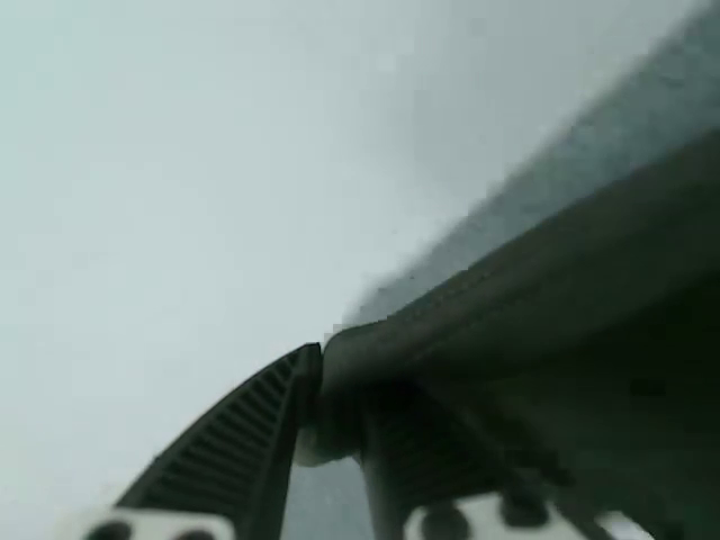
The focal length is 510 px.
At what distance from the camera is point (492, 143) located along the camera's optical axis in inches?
13.53

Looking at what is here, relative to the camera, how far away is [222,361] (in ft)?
1.297

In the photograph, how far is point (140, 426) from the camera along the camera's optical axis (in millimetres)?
417

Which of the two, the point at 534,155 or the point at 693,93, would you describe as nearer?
the point at 693,93

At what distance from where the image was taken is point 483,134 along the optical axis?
0.337 meters

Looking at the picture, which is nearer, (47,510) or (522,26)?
(522,26)

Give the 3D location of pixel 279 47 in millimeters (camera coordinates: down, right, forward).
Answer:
(-118, -41, 268)

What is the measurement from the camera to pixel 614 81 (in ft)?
1.069

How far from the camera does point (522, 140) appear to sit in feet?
1.144

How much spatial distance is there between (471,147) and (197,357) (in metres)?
0.251

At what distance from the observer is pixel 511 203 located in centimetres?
35.1

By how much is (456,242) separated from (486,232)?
0.027 m

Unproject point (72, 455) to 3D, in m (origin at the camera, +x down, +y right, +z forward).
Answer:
(0.149, -0.231, 0.412)

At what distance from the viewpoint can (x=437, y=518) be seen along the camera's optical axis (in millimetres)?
75

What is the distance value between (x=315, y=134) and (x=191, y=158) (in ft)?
0.235

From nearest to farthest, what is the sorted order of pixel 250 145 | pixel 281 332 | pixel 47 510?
pixel 250 145
pixel 281 332
pixel 47 510

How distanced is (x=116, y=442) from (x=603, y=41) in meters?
0.465

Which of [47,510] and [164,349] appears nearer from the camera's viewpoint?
[164,349]

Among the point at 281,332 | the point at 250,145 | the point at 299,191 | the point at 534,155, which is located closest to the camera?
the point at 250,145

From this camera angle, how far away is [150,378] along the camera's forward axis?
1.261 ft

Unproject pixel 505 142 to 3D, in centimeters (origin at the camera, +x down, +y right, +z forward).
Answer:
(-8.7, 10.0, 34.6)

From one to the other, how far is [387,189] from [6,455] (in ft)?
1.153

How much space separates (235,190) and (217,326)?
114 mm
